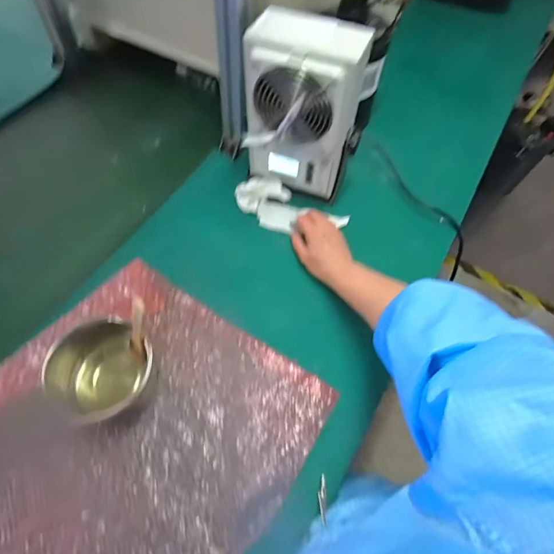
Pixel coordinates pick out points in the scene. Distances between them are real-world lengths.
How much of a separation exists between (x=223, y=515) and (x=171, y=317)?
0.845 feet

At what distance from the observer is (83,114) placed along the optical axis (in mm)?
890

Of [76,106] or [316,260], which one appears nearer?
[316,260]

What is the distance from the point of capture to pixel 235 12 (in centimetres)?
49.4

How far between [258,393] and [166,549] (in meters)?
0.19

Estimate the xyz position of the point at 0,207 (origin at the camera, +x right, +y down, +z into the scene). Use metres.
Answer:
(-0.614, -0.154, 0.800)

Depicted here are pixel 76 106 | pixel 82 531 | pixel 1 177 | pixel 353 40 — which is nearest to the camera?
pixel 82 531

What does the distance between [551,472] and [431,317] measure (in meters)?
0.15

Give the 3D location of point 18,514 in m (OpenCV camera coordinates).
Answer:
(-0.289, 0.265, 0.404)

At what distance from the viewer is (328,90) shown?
1.520ft

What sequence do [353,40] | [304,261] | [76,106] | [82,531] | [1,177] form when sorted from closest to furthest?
[82,531]
[353,40]
[304,261]
[1,177]
[76,106]

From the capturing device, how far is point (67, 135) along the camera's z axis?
34.73 inches

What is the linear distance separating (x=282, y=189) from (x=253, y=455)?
0.42 metres

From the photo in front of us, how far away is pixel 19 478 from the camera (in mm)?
421

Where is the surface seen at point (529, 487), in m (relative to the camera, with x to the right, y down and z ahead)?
(0.132, 0.110, 0.194)

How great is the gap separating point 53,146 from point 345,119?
2.390 feet

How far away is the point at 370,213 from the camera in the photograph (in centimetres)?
65.9

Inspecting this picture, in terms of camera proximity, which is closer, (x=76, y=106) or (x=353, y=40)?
(x=353, y=40)

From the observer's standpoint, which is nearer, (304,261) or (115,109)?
(304,261)

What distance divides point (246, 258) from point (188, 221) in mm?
134

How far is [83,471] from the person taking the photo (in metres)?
0.43

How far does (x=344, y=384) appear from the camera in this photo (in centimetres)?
63.7

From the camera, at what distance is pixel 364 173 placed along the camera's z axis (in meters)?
0.66
